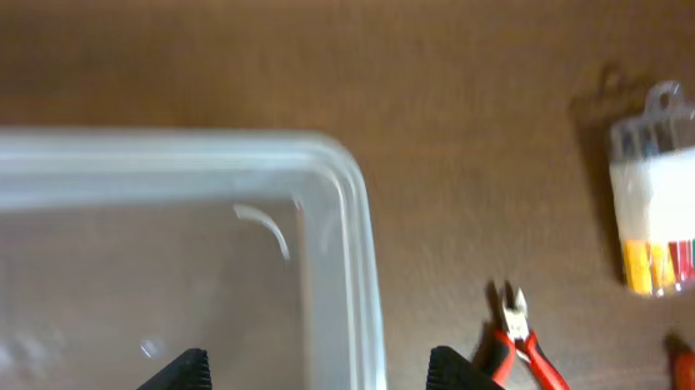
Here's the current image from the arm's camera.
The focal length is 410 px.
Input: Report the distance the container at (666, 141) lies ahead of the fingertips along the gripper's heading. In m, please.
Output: Close to 0.164 metres.
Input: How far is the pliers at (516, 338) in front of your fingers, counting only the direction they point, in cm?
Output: Roughly 12.1 centimetres.
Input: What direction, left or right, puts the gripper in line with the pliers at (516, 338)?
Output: Pretty sure it's right.
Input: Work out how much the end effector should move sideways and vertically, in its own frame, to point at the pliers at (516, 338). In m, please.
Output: Move the gripper 0.120 metres right and 0.098 metres down.
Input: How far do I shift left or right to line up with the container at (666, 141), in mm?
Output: About 204 millimetres right.
